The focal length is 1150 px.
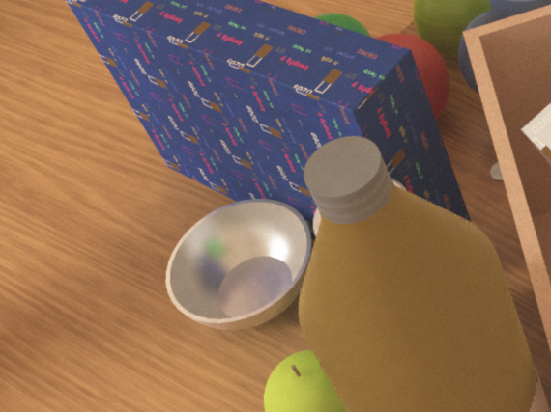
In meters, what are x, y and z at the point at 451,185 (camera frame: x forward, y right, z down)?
(0.732, 0.113, -0.013)

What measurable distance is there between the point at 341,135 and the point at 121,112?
1.270ft

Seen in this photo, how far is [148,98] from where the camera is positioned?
850 millimetres

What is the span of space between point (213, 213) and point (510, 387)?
38.1 cm

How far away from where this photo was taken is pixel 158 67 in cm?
78.8

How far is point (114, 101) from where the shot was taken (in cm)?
102.5

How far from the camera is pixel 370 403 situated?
1.553ft

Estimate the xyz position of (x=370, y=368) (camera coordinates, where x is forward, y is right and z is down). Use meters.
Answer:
(0.453, 0.038, 0.064)

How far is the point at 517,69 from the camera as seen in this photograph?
67.8cm

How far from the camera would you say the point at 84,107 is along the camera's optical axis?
103.4cm

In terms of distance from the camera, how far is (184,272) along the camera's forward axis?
821mm

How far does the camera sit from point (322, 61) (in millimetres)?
673

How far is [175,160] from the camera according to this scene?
0.91 meters

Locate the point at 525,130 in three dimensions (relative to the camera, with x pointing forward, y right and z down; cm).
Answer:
(60.1, 13.2, -4.0)
